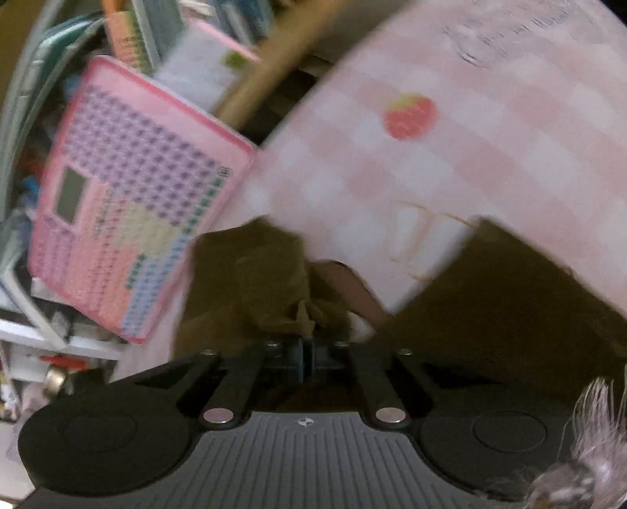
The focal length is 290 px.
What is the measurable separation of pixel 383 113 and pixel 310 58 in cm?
25.8

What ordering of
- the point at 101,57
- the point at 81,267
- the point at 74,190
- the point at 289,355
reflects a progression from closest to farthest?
the point at 289,355, the point at 101,57, the point at 74,190, the point at 81,267

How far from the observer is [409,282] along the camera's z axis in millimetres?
143

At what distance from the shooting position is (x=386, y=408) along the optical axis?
5.7 centimetres

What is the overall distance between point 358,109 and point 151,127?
18.9 cm

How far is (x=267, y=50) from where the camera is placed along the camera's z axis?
242 millimetres

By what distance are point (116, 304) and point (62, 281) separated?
9.3 cm

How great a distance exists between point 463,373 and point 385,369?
0.077 feet

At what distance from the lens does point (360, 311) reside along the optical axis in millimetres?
159

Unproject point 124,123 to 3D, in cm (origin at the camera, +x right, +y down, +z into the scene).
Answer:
(-17.5, -13.5, 22.4)

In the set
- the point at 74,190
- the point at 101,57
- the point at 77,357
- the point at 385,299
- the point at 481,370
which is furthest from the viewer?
the point at 77,357

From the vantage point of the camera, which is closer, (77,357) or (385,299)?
(385,299)

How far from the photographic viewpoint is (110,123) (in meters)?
0.221

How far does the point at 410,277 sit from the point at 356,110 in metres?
0.133

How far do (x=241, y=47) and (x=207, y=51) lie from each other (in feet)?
0.114

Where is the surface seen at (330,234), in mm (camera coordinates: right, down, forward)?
(17, -17, 187)

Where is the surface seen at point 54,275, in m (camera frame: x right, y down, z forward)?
(-0.341, 0.019, 0.294)

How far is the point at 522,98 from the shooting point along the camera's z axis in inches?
4.39

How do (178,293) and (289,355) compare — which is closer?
(289,355)

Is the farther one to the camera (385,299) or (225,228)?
(225,228)

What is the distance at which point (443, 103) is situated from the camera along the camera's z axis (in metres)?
0.148

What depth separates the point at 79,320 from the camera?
0.427m

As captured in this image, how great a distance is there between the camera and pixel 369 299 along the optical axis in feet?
0.514
